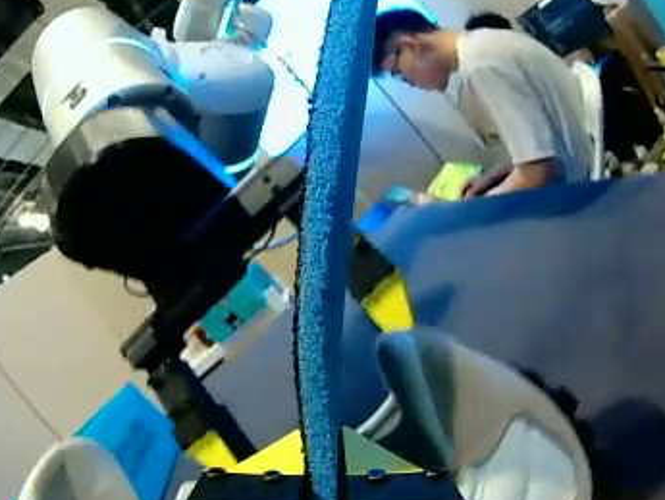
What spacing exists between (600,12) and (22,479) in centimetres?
406.9

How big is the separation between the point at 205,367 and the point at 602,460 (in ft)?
5.695

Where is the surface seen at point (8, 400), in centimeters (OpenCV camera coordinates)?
(-190.0, 84.8, 170.6)

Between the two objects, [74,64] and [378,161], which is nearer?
[74,64]

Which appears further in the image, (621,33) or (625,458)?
(621,33)

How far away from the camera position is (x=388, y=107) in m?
2.075

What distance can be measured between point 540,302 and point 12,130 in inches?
241.14

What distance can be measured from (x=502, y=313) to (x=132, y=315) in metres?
2.634

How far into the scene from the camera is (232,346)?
1.678 meters

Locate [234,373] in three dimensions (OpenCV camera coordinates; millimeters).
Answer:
(-199, 248, 781)

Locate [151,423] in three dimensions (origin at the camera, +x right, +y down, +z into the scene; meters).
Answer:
(-0.299, 0.283, 0.581)

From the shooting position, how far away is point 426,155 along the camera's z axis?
214.0 centimetres

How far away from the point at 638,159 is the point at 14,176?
286.98 inches

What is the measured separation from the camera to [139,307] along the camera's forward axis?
244.9cm

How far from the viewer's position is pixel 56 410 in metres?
1.923

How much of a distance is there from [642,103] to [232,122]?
2.459m

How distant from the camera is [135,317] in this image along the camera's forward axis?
2.460 meters

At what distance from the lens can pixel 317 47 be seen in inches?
67.28

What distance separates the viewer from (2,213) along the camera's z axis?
5.219 metres

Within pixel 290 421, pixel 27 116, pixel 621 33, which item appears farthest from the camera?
pixel 27 116

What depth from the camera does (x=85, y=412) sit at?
205.6 cm

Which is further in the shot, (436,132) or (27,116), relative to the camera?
(27,116)

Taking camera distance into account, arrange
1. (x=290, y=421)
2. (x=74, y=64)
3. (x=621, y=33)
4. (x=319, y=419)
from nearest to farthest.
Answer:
(x=319, y=419)
(x=74, y=64)
(x=290, y=421)
(x=621, y=33)
